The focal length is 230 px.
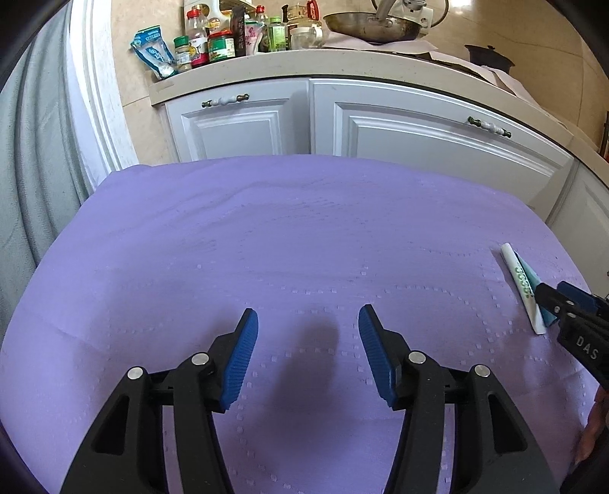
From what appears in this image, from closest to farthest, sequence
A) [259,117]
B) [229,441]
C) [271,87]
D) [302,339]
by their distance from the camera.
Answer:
[229,441]
[302,339]
[271,87]
[259,117]

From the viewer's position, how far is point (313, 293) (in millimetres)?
156

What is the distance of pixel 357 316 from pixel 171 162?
68.0cm

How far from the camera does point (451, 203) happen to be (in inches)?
9.05

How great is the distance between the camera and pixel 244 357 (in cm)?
9.4

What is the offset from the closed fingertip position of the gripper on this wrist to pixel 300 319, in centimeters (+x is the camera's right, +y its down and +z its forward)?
(-0.4, 0.5, 1.3)

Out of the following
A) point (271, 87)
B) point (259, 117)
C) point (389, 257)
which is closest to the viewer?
point (389, 257)

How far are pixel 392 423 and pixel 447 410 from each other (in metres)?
0.034

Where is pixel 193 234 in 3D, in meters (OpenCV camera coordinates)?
(-0.108, -0.020, 0.202)

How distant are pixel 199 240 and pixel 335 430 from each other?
0.604ft

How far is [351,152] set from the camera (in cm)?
46.6

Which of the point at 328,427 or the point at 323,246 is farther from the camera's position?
the point at 323,246

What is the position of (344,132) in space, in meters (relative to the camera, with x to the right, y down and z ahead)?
(0.076, -0.257, 0.434)

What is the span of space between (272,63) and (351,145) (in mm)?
254

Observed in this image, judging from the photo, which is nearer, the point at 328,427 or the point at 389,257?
the point at 328,427

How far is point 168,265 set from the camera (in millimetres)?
176

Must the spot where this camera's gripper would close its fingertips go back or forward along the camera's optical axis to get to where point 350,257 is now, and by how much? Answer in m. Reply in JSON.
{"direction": "forward", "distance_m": 0.048}

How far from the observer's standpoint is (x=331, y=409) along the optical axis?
4.08 inches

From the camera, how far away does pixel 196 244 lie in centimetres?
19.3

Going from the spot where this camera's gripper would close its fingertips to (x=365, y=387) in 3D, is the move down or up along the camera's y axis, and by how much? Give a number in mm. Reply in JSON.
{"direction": "down", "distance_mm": 38}

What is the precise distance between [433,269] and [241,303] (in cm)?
14.7

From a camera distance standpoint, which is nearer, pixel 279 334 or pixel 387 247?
pixel 279 334

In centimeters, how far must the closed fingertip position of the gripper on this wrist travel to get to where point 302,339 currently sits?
1.6

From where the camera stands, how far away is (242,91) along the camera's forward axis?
41.3cm

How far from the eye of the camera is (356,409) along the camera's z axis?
0.337 feet

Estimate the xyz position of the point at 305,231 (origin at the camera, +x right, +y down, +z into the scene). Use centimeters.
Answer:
(-0.2, -2.1, 20.0)

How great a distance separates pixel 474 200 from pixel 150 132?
70.9cm
